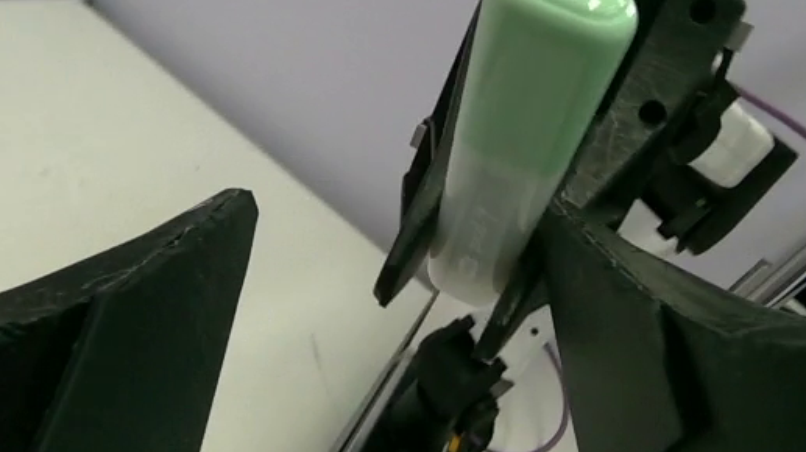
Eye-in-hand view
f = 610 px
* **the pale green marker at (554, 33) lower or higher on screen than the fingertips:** higher
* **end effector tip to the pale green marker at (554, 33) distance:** 74 millimeters
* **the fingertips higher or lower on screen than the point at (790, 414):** higher
